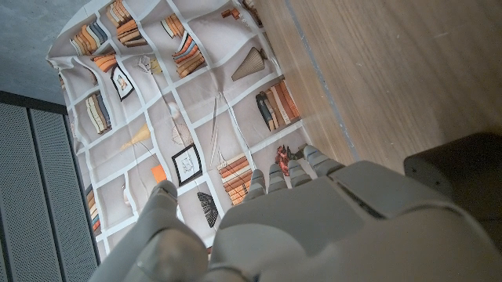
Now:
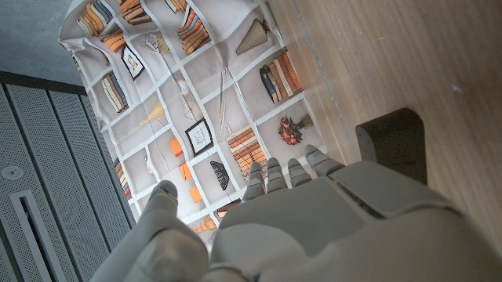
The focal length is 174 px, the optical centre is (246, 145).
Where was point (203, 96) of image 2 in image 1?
[195, 120]
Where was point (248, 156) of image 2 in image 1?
[240, 187]
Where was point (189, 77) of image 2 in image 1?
[181, 99]
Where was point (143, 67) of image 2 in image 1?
[132, 88]
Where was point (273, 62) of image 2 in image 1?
[270, 89]
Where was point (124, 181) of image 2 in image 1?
[94, 213]
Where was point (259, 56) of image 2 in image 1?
[255, 83]
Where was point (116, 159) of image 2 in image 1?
[89, 186]
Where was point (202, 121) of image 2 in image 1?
[192, 147]
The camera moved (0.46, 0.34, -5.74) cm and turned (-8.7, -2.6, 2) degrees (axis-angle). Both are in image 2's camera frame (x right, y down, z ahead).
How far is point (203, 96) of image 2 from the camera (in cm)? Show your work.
Match in image 1: (195, 120)
Lens distortion: small
Without the rotation = (195, 120) rotated by (8.7, 2.6, -2) degrees = (201, 94)
Parallax in x = 201 - 203 = -2 px, too small to triangulate
Depth: about 66.4 cm
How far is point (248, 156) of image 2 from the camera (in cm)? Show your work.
Match in image 1: (240, 187)
Lens distortion: small
Without the rotation = (240, 187) rotated by (8.7, 2.6, -2) degrees = (249, 160)
Parallax in y = 160 - 156 = 4 px, too small to triangulate
Depth: about 63.8 cm
